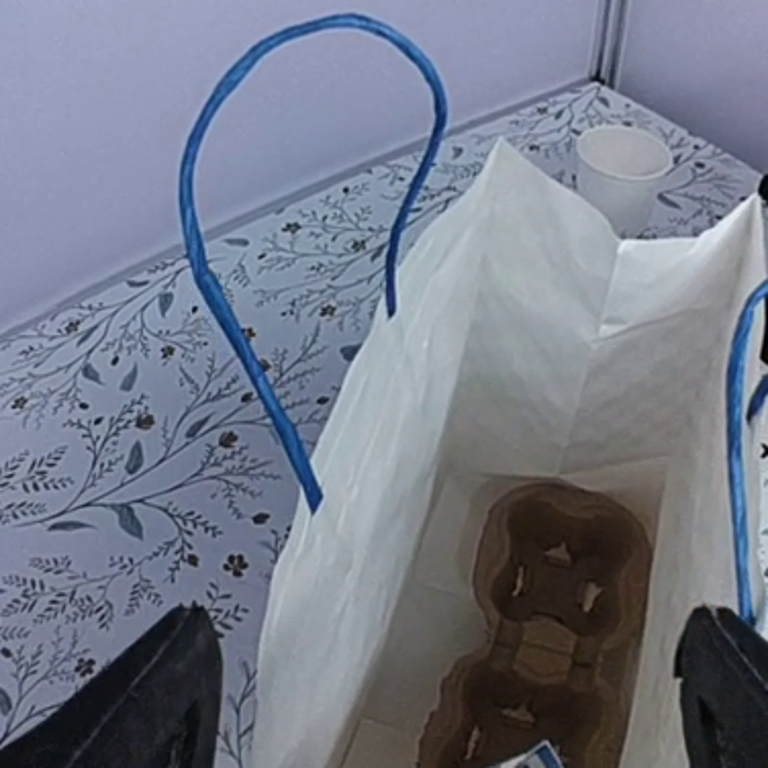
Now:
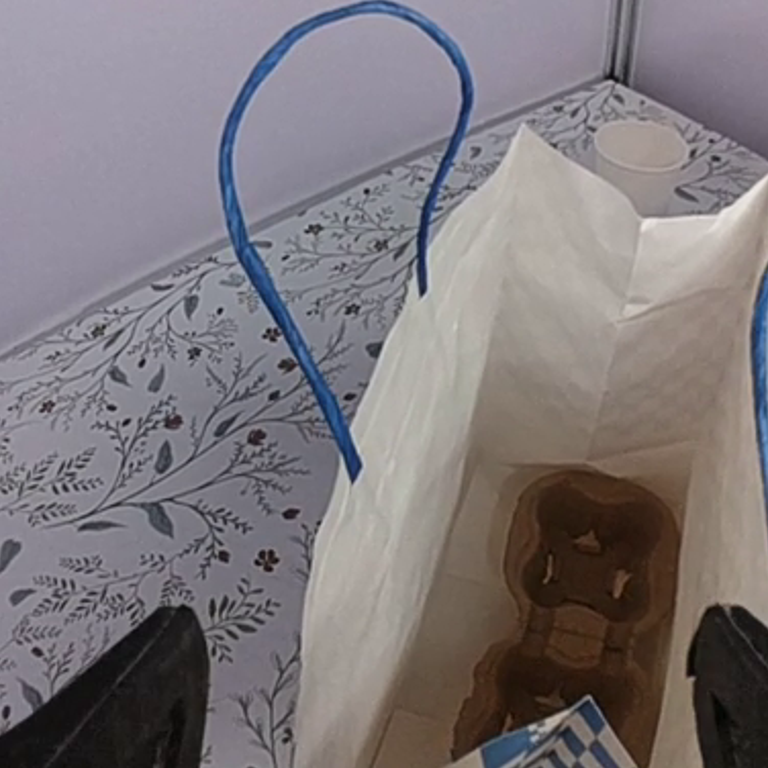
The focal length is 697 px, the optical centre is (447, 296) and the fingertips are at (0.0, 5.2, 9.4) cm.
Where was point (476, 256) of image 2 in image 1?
[450, 271]
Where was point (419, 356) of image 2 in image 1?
[387, 377]
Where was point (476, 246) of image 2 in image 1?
[450, 261]
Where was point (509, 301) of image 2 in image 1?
[484, 314]
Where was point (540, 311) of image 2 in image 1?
[515, 326]
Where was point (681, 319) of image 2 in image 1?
[657, 339]
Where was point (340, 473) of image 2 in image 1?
[301, 503]
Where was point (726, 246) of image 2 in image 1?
[705, 268]
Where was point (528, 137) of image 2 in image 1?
[505, 152]
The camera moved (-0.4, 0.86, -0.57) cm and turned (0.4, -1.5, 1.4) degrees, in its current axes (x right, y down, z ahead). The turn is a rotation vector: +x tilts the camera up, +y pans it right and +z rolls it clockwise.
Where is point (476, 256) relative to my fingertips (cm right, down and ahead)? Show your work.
Same point in image 1: (450, 271)
Lens distortion: small
With the camera's turn undone = (450, 271) rotated by (-0.4, 1.5, -1.4) degrees = (468, 276)
Shift in y = 276 - 256 = 20 px
Pixels from centre = 276 - 296 = -20 px
Depth = (focal length · move down - pixels from centre · move ahead) / shift = (697 · 0.86 - (-20) · (-0.57)) / 20 = (599.42 - 11.4) / 20 = 588.02 / 20 = 29.4 cm
Right of the camera = (x - centre x) · depth / focal length = (476 - 447) · 29.4 / 697 = 1.2 cm
Down from the camera = (y - centre y) · depth / focal length = (256 - 296) · 29.4 / 697 = -1.7 cm
From the fingertips = (right, down, depth) - fingertips = (1.2, -1.7, 29.4) - (0.0, 5.2, 9.4) = (1.2, -6.9, 20.0) cm
Is that point where the fingertips would close? no
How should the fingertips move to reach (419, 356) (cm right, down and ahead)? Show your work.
Same point in image 1: (387, 377)
Lens distortion: small
With the camera's turn undone = (387, 377) rotated by (-0.4, 1.5, -1.4) degrees = (407, 383)
Shift in y = 383 - 356 = 27 px
Pixels from centre = 383 - 296 = 87 px
Depth = (focal length · move down - pixels from centre · move ahead) / shift = (697 · 0.86 - 87 · (-0.57)) / 27 = (599.42 - (-49.59)) / 27 = 649.01 / 27 = 24.0 cm
Right of the camera = (x - centre x) · depth / focal length = (419 - 447) · 24.0 / 697 = -1.0 cm
Down from the camera = (y - centre y) · depth / focal length = (356 - 296) · 24.0 / 697 = 2.1 cm
From the fingertips = (right, down, depth) - fingertips = (-1.0, 2.1, 24.0) - (0.0, 5.2, 9.4) = (-1.0, -3.1, 14.6) cm
Is that point where the fingertips would close? no
